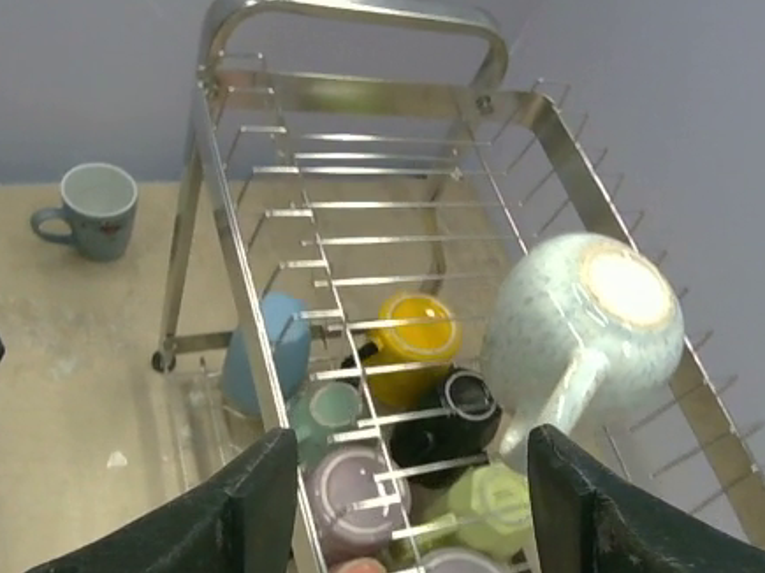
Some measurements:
Input: Which way should a wrist camera swing, right or left, to re-center its view from the mug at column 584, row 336 to the cup?
Output: Left
Input: If the mug and the cup were both pushed leftward across the camera's view, which of the mug or the cup would be in the lead?
Output: The cup
Input: Would the cup take up more of the picture if it were relocated to the mug's position?
Output: Yes
Input: Turn the image a quarter turn anticlockwise: which of the cup or the mug is then nearer the left-hand edge?
Output: The cup
Input: If the only one of the mug and the cup left unmoved is the one nearest the lens, is the mug left unmoved?
Output: Yes
